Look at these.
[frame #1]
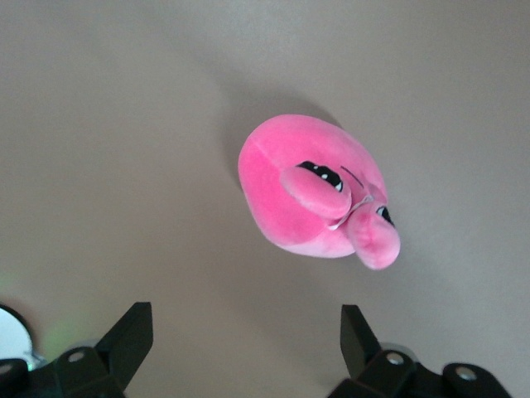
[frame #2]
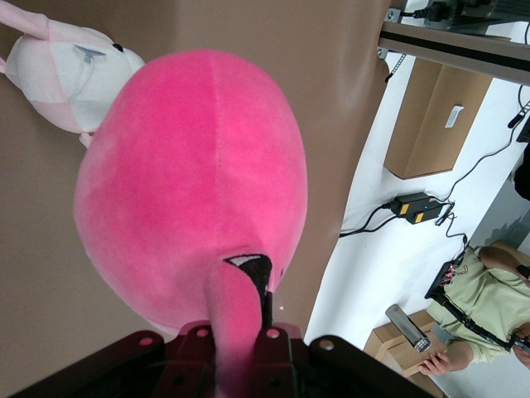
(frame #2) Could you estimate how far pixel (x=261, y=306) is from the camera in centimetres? In camera coordinates, pixel (x=261, y=306) has a depth of 13.6 centimeters.
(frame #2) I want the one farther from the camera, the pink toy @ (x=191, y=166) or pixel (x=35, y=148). Between the pink toy @ (x=191, y=166) and pixel (x=35, y=148), the one lying at greater depth is pixel (x=35, y=148).
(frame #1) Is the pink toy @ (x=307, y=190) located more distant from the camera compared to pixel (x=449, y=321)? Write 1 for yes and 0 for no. 0
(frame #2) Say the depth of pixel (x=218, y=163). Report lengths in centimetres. From where the picture was taken, pixel (x=218, y=163) is about 14.8 centimeters away.
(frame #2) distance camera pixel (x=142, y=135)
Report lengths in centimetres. Measured from the camera, pixel (x=142, y=135) is 15.4 centimeters away.
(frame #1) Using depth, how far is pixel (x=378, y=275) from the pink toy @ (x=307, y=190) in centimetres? As the crow flies, pixel (x=378, y=275) to the pink toy @ (x=307, y=190) is 25.7 centimeters.
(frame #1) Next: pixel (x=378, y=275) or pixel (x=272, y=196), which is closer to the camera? From the camera's viewpoint, the closer of pixel (x=378, y=275) and pixel (x=272, y=196) is pixel (x=272, y=196).
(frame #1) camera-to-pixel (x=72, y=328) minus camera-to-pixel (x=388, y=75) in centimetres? Seen from the camera, pixel (x=72, y=328) lies further off than pixel (x=388, y=75) by about 16.3 centimeters.
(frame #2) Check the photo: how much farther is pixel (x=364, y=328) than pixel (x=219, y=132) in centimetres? The range offset of pixel (x=364, y=328) beyond pixel (x=219, y=132) is 110.6 centimeters.
